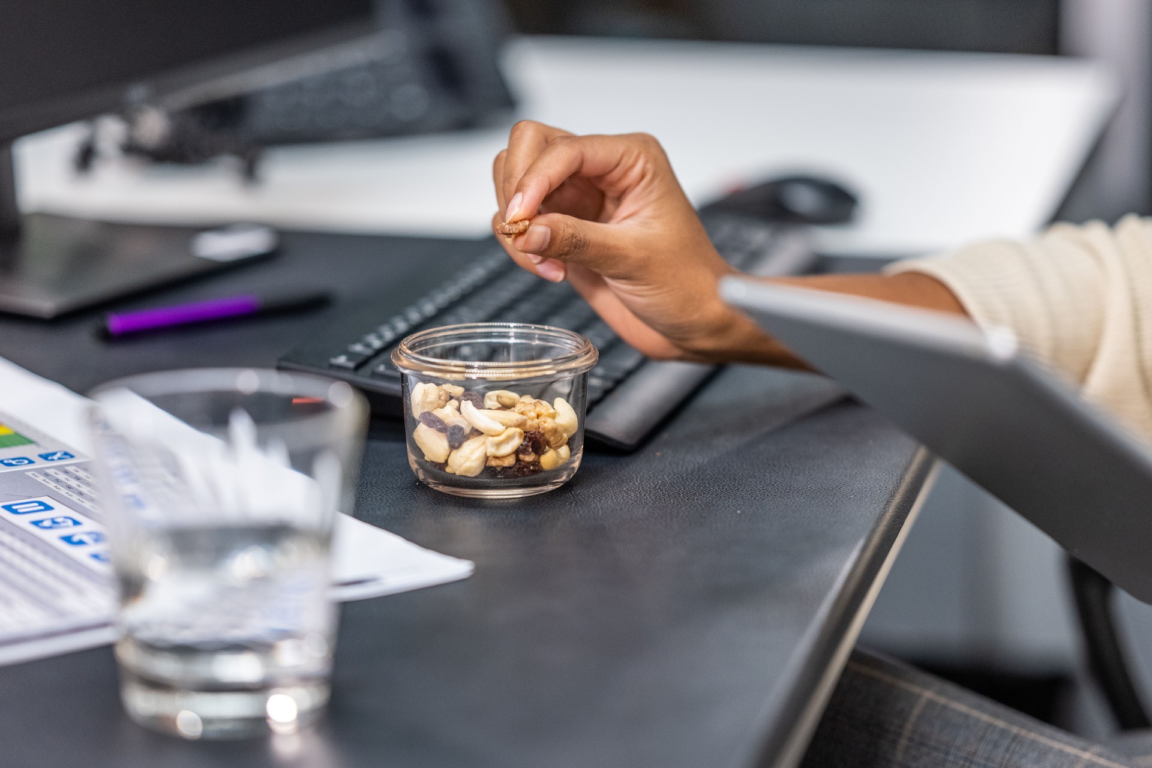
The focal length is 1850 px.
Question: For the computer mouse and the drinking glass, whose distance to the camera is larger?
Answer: the computer mouse

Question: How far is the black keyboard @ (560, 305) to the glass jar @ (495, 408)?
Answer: approx. 190 millimeters

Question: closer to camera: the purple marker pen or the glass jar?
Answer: the glass jar

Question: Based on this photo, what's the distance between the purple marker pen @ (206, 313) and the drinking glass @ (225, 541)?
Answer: approx. 380 millimeters

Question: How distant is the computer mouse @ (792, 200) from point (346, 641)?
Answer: approx. 662 millimeters

